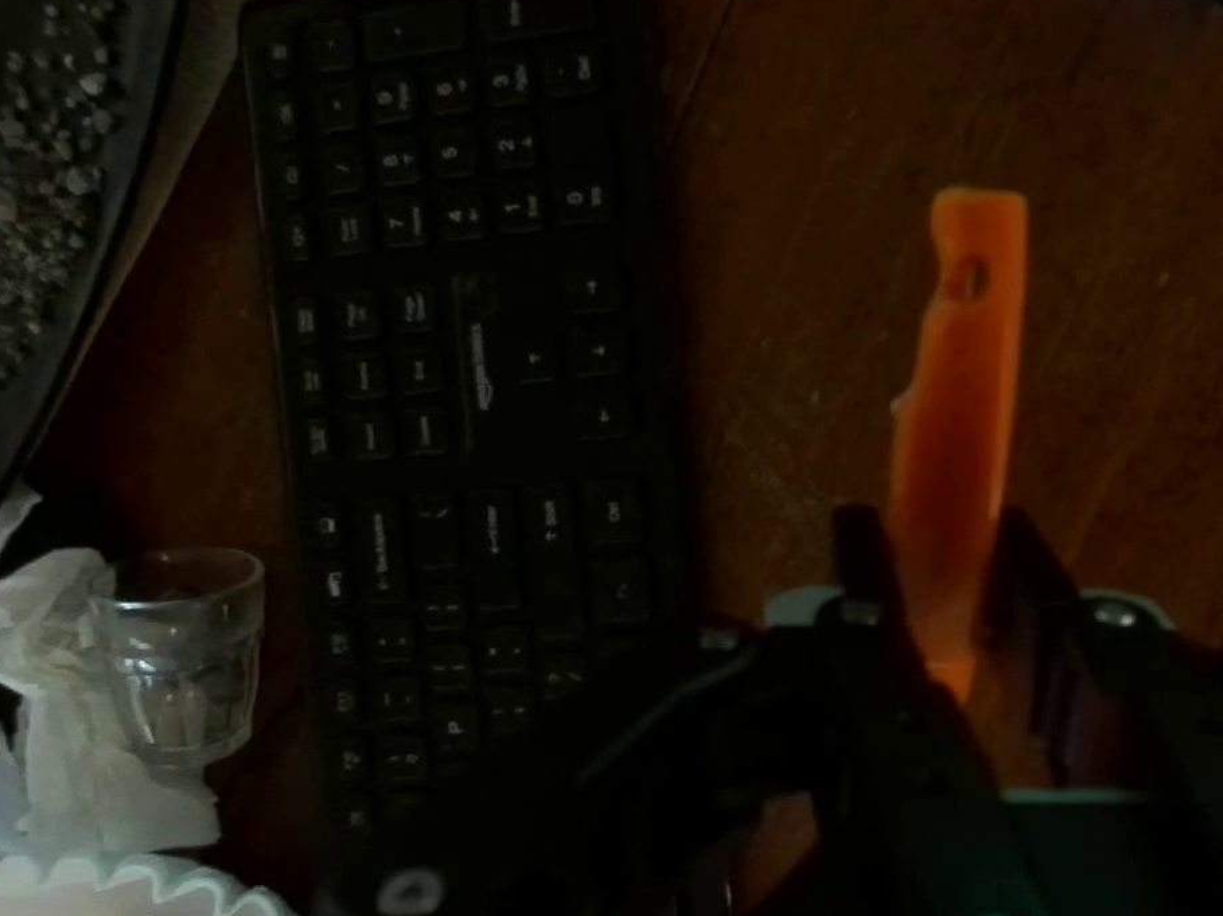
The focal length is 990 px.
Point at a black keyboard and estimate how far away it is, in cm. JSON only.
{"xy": [448, 97], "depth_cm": 30.2}
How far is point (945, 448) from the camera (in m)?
0.15
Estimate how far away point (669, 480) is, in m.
0.30
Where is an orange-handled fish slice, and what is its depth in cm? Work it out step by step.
Pixel: (957, 402)
Edge pixels: (895, 434), (1009, 449)
Apparent span = √((1009 - 895)² + (449 - 434)²) = 115 px
Real span ≈ 1.8 cm
Distance = focal length · real span / apparent span = 990 · 1.8 / 115 = 15.5 cm
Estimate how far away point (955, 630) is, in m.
0.16
